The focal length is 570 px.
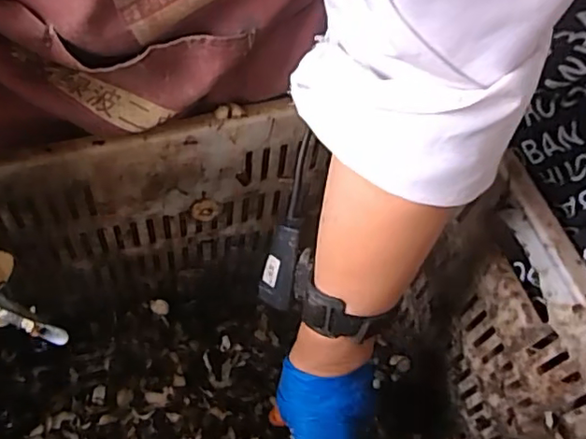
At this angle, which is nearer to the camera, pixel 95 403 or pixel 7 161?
pixel 7 161

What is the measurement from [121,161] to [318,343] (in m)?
0.195

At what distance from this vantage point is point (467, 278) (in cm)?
49.2

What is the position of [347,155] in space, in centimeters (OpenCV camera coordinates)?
(2.4, -3.0, 30.0)

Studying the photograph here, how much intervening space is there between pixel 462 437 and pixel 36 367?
431 millimetres

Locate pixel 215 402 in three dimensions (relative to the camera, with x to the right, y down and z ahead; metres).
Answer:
(-0.080, 0.183, 0.538)

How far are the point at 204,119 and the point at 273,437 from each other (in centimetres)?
30.8

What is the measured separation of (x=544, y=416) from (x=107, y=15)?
1.289 ft

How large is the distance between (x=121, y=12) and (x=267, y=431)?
390 mm

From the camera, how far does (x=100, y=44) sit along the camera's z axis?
337 mm

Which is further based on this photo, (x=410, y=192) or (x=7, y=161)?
(x=7, y=161)

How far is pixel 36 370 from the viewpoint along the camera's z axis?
0.547 meters

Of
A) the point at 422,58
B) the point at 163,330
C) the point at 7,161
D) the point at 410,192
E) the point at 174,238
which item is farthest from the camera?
the point at 163,330

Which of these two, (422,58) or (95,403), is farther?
(95,403)

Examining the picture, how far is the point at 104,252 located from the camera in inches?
19.26

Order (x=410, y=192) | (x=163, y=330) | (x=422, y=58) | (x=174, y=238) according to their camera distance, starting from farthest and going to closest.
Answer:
(x=163, y=330) > (x=174, y=238) > (x=410, y=192) > (x=422, y=58)

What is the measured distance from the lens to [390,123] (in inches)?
11.06

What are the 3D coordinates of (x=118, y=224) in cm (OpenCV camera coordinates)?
(-15.0, 0.5, 46.2)

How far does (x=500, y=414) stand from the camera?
470mm

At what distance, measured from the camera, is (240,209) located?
1.679 ft

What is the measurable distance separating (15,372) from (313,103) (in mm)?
437

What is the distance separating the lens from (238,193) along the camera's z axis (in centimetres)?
49.0

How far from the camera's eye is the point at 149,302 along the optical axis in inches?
23.56
